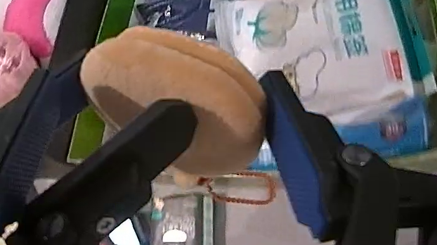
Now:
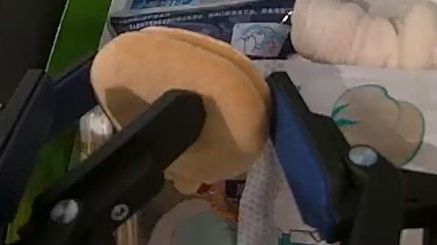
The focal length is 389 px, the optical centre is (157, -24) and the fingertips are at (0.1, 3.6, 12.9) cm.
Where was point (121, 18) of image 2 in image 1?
[143, 5]
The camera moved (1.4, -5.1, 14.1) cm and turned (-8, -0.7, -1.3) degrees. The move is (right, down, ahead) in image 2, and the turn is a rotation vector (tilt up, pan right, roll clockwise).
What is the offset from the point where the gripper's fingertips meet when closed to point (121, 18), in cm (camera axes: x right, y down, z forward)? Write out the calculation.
Same point in image 1: (143, 5)
Lens distortion: small
Corrected for the turn = (143, 5) rotated by (8, 0.7, 1.3) degrees = (148, -50)
Disparity in y = -50 - 18 = -68 px
Pixels from centre = -50 - (-24) = -26 px
Depth = (focal length * move down - pixels from centre * move ahead) / disparity = (389 * (-5.1) - (-26) * 14.1) / (-68) = (-1983.9 - (-366.6)) / (-68) = -1617.3 / (-68) = 23.8 cm
Right of the camera = (x - centre x) * depth / focal length = (121 - 157) * 23.8 / 389 = -2.2 cm
Down from the camera = (y - centre y) * depth / focal length = (18 - (-24)) * 23.8 / 389 = 2.6 cm
Offset = (right, down, depth) - fingertips = (-2.2, 2.6, 23.8) - (0.1, 3.6, 12.9) = (-2.3, -1.0, 10.9) cm
Is that point where the fingertips would close? no
